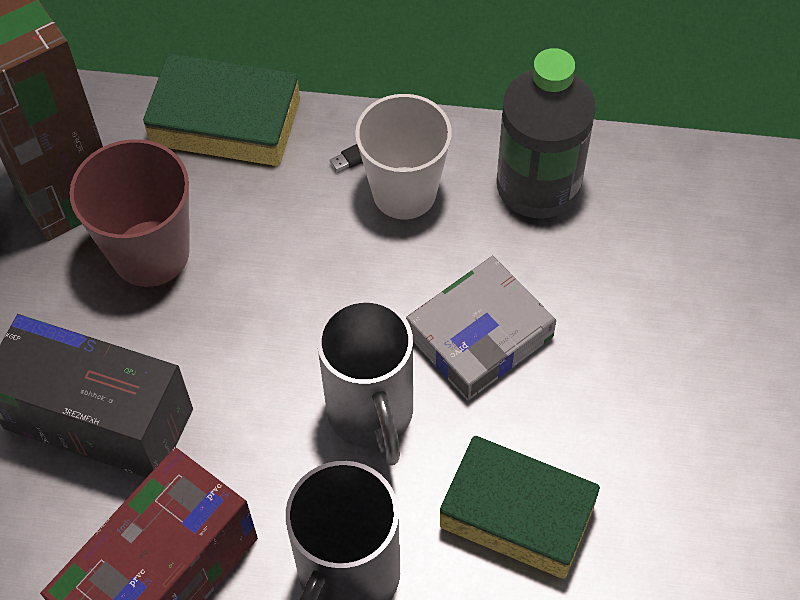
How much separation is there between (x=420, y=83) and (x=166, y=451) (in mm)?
1426

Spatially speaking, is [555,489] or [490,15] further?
[490,15]

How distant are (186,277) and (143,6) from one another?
144.8 cm

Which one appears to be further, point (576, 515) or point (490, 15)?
point (490, 15)

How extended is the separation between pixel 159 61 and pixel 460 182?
4.422 feet

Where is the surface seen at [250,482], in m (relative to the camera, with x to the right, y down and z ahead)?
(-0.109, 0.134, 1.009)

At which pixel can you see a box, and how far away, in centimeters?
[90,396], 96.2 centimeters

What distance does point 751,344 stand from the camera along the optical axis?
1.060m

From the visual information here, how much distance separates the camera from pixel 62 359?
97.7cm

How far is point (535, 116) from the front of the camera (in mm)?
1021

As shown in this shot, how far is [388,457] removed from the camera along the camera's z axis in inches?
37.52

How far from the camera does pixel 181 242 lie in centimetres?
105.9

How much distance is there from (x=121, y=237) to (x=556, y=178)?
33.5 centimetres

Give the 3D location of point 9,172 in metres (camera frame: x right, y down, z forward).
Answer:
(-0.312, -0.102, 1.102)

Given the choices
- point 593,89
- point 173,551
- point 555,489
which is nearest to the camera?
point 173,551

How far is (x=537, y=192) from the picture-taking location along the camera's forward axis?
1086 millimetres

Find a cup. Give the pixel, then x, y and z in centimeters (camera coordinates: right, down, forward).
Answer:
(403, 145), at (0.3, -12.6, 112.0)

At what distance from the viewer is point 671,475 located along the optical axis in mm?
1008

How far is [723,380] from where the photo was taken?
3.428ft
